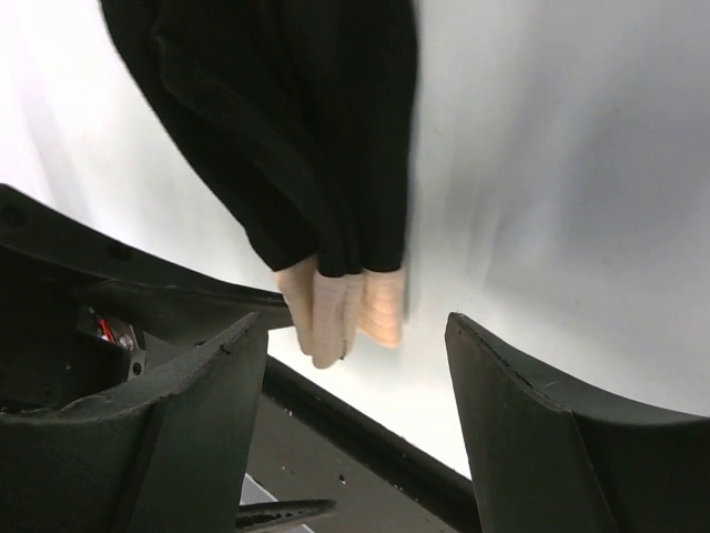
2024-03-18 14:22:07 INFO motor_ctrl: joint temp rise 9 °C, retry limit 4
<question>Compare the depth of point (389, 108) and the beige waistband at (338, 317). Which is farther?</question>
<answer>beige waistband at (338, 317)</answer>
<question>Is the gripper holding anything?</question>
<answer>No, the two jaws at the bottom edge are open and don't appear to be holding anything.</answer>
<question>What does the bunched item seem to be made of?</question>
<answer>Soft fabric</answer>
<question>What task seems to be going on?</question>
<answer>A robot seems to be handling a piece of cloth on a pale surface.</answer>
<question>Checking: how far is the beige waistband at (338, 317) from point (519, 329)? (in mm) Leave out the unit.</question>
<answer>73</answer>
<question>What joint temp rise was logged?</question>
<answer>The logged joint temp rise was 9 °C.</answer>
